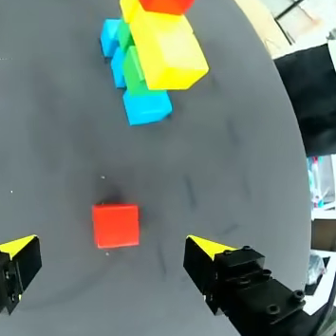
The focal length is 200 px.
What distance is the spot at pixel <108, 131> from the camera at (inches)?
Roughly 6.6 in
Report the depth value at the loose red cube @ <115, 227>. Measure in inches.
Roughly 5.2 in
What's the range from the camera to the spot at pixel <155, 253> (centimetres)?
Roughly 17.5 cm
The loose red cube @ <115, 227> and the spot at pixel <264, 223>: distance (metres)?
Roughly 0.210 m
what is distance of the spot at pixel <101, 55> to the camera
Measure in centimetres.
Roughly 17.2 cm
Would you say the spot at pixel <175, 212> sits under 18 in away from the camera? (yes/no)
Yes
